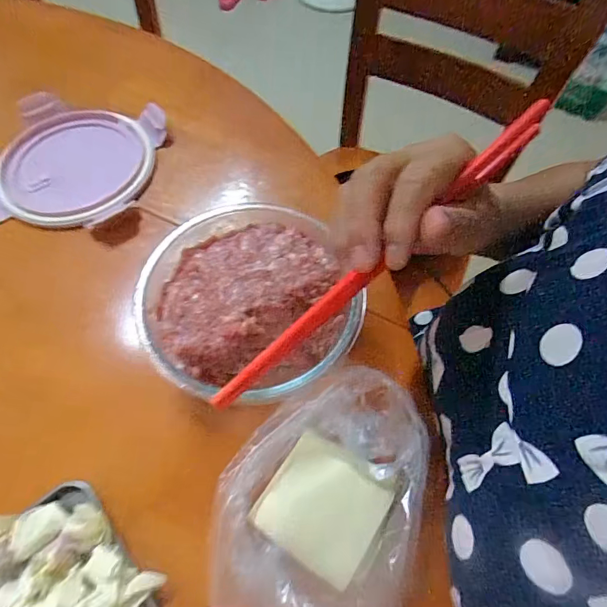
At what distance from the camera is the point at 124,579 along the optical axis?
26.1 cm

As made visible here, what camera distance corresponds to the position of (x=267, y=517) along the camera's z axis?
28.2 centimetres

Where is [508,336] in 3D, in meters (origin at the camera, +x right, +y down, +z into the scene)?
(0.126, 0.020, 0.250)

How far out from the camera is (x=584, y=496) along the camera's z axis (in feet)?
0.642

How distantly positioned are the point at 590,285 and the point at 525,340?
4.6 cm

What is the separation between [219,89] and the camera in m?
0.498

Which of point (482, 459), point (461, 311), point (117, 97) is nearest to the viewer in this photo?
point (482, 459)

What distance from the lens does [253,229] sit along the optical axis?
346 mm

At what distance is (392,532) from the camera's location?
0.268 m

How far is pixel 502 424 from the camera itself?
0.242 metres

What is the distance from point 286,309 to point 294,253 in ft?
0.164

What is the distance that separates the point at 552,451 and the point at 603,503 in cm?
3.1

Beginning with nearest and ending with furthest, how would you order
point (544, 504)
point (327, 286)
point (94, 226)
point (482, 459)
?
point (544, 504)
point (482, 459)
point (327, 286)
point (94, 226)

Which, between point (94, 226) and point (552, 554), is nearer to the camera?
point (552, 554)

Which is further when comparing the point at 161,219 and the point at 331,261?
the point at 161,219

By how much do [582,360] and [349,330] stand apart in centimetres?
13.7

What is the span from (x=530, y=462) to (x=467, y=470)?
0.042 meters

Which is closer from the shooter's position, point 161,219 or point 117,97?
point 161,219

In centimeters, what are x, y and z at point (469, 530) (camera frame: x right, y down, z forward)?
(9.4, 12.9, 23.1)

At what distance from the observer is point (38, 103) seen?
1.562 ft

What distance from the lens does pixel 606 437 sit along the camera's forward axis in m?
0.199

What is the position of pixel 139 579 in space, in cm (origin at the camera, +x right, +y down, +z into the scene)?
(-10.5, 17.7, 26.0)

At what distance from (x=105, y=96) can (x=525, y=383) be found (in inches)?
22.81
